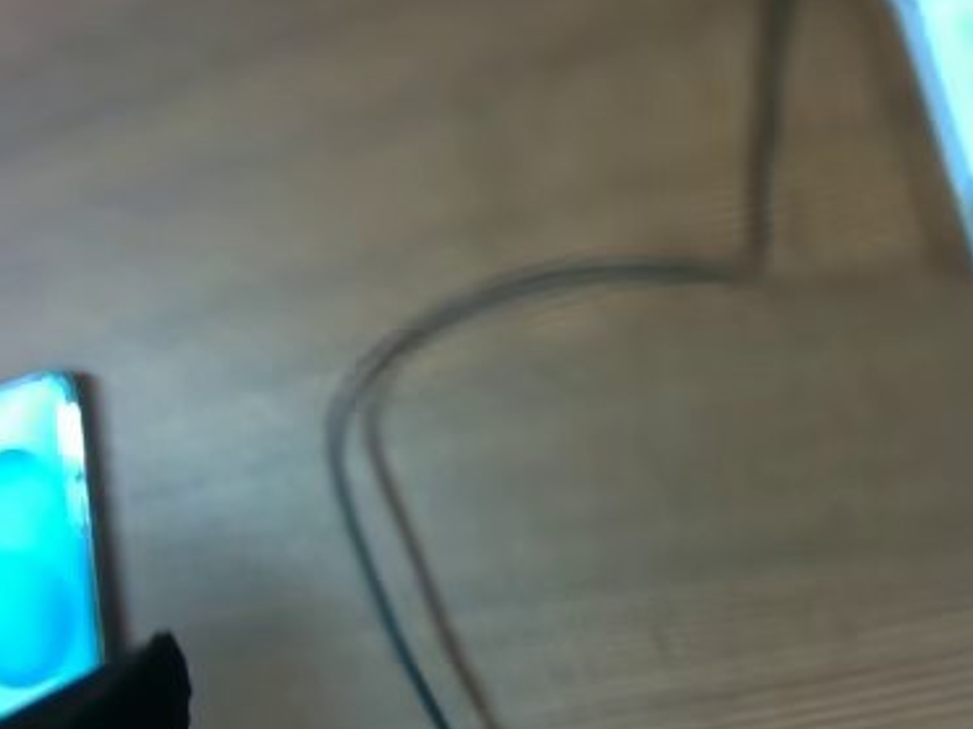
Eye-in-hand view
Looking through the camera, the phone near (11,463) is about 33.8 centimeters away.
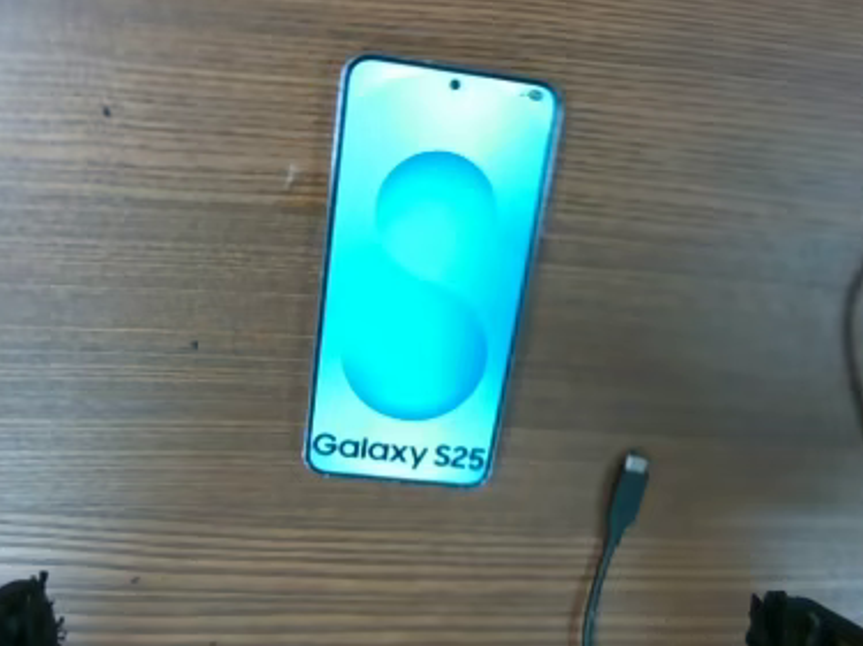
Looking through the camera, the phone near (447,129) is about 23.8 centimeters away.
